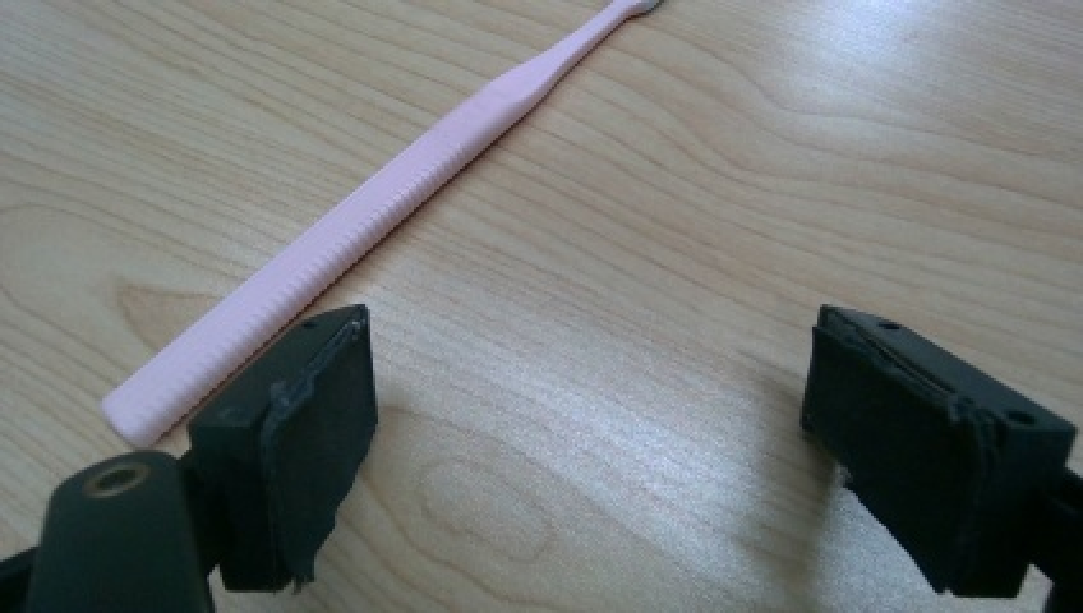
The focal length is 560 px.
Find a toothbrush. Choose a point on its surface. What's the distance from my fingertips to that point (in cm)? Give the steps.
Where the fingertips would meet: at (583, 348), depth ≈ 11.2 cm
Toothbrush: at (384, 213), depth ≈ 12.1 cm
Ahead = object depth − fingertip depth = 12.1 − 11.2 = 0.9 cm
Right of the fingertips ≈ -4.3 cm
Down from the fingertips ≈ -2.9 cm
Straight-line distance = √(ahead² + right² + down²) = √(0.9² + (-4.3)² + (-2.9)²) = 5.3 cm
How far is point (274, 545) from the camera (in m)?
0.062
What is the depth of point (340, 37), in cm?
15.7
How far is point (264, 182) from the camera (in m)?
0.131
